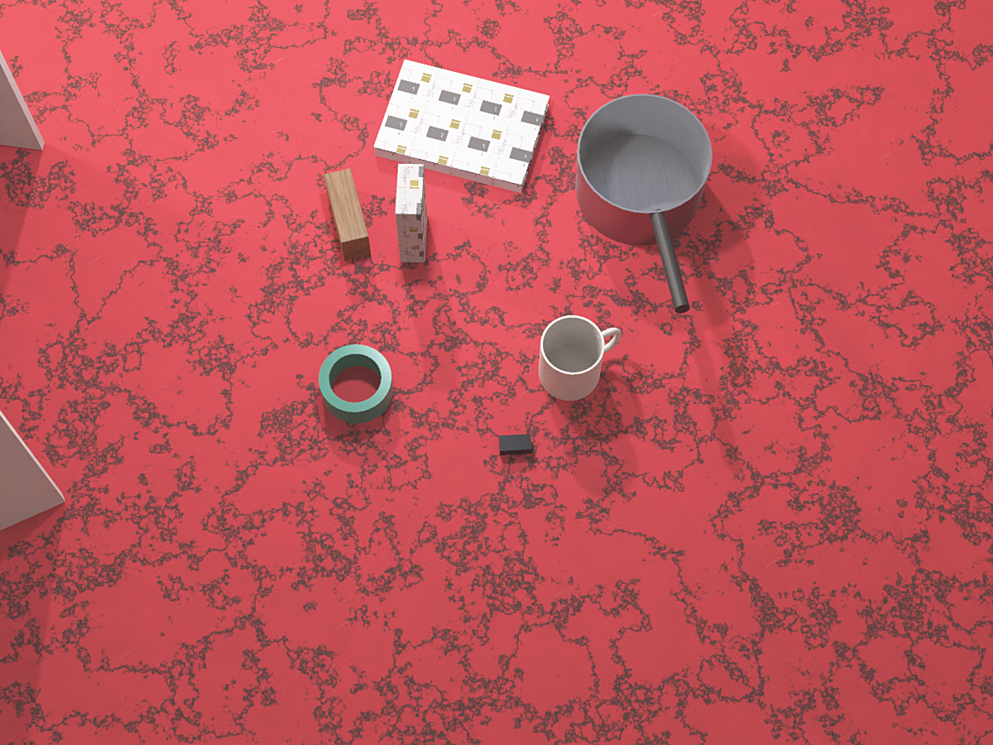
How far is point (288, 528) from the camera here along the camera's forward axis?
97.00 inches

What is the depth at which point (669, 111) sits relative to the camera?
2618 millimetres

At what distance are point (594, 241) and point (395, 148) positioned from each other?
1.107 feet

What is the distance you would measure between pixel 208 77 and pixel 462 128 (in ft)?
1.374

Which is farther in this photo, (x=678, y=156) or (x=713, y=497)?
(x=678, y=156)

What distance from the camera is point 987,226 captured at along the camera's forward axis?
264.8 centimetres

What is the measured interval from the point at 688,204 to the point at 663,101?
0.564ft

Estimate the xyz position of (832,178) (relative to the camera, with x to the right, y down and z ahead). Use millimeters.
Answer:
(519, -300, 2676)

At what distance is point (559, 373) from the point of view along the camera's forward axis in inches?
96.40

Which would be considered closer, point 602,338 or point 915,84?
point 602,338

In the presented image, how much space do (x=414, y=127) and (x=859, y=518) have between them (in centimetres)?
89.4

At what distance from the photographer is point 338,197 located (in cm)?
258.8

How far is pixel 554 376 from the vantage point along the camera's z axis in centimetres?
246.9

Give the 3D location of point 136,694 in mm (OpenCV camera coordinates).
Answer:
(-495, 443, 2375)

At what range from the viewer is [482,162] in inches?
104.37

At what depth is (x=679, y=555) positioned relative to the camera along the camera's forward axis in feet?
8.049
